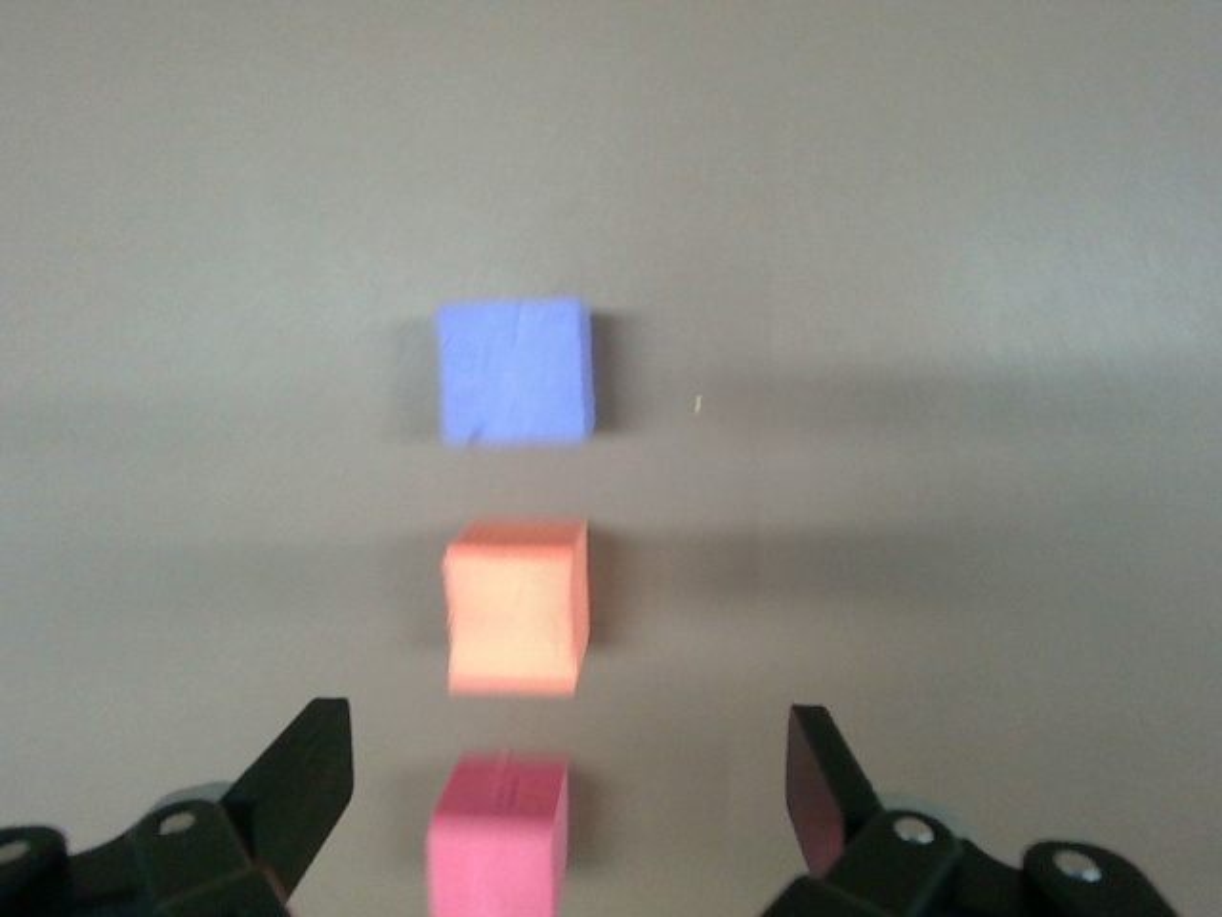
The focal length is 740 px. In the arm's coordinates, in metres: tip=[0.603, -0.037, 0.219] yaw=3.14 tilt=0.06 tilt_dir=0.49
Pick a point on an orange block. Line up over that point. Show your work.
Orange block: pixel (516, 574)
Where the gripper would land: (618, 539)
Error right in the image ≈ -0.041 m
Error up in the image ≈ -0.002 m
Image right, in the arm's axes = (cos(yaw), sin(yaw)) = (cos(3.14), sin(3.14)) = (-1.000, 0.002)
Image up, in the arm's axes = (-sin(yaw), cos(yaw)) = (-0.002, -1.000)
Move = error right × image right + error up × image up = -0.041 × (-1.000, 0.002) + (-0.002) × (-0.002, -1.000) = (0.041, 0.002) m
Goal = tip + move = (0.603, -0.037) + (0.041, 0.002) = (0.644, -0.035) m
Length of the move = √(0.041² + 0.002²) = 0.041 m
Lined up to begin with (within 0.02 m)? 0.041 ≥ 0.02, so no
